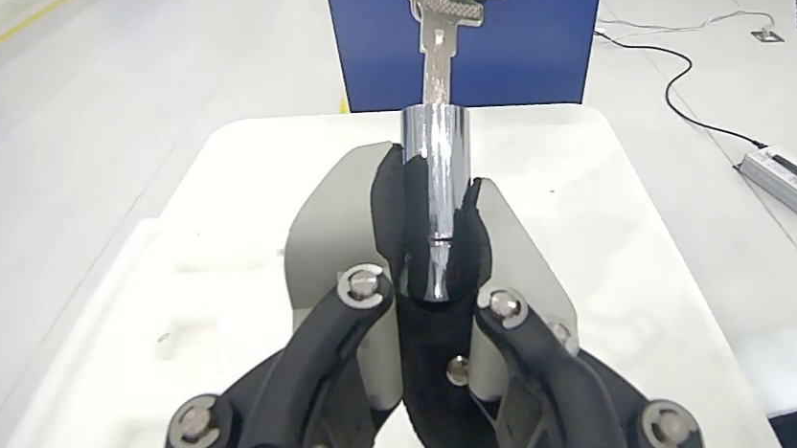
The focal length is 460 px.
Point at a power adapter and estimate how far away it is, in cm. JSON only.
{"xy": [795, 185], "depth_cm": 130.8}
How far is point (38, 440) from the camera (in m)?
0.314
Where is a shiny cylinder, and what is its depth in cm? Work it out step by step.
Pixel: (434, 132)
Endpoints: (434, 103), (441, 302)
Size in the image = sqrt((441 - 434)^2 + (302 - 103)^2) = 199 px
Real size: about 5.1 cm
Distance from the camera = focal length * real size / size in the image = 460 * 5.1 / 199 = 11.8 cm
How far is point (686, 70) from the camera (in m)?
1.999
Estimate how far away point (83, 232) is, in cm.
139.0
